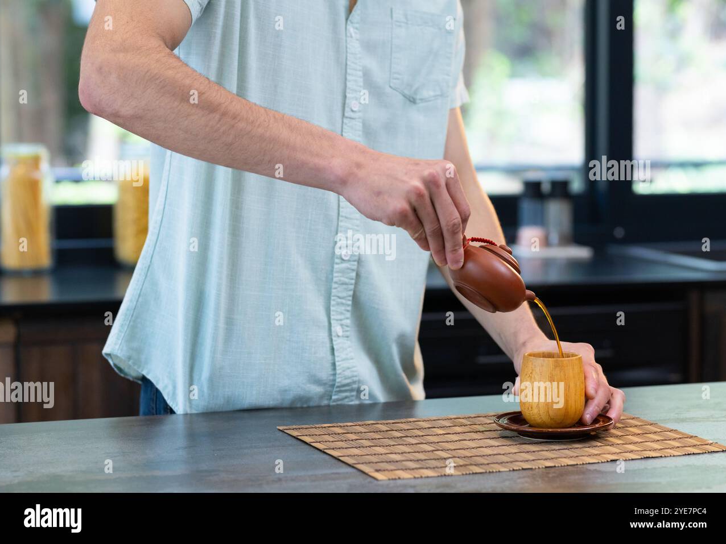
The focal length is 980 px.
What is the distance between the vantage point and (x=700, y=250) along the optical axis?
304cm

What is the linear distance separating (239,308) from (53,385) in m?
0.94

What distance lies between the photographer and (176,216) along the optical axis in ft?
4.55

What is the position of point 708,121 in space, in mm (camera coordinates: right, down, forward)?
(1139, -496, 3243)

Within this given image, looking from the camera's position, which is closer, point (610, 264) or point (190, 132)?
point (190, 132)

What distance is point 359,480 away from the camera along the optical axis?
100 cm

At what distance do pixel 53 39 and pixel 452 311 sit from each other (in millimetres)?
1390

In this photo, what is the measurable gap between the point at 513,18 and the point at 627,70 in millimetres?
395

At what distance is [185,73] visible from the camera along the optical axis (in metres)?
1.14

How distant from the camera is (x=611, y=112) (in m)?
3.11

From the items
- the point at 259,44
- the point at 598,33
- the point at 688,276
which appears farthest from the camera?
the point at 598,33

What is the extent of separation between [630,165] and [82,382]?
185cm

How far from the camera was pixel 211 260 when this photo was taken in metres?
1.37

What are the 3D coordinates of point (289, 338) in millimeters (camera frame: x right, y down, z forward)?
(-104, 95, 1399)

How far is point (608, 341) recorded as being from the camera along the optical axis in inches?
95.7

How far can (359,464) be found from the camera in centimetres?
106

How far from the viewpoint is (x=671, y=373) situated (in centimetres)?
247

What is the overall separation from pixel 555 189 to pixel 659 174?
48 cm

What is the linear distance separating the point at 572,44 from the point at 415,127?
1.84 metres

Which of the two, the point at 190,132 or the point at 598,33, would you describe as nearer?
the point at 190,132

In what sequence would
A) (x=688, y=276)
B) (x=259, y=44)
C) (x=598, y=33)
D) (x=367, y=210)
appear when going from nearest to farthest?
(x=367, y=210) < (x=259, y=44) < (x=688, y=276) < (x=598, y=33)

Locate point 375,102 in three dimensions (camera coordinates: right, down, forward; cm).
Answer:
(2, -25, 147)

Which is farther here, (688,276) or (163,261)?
(688,276)
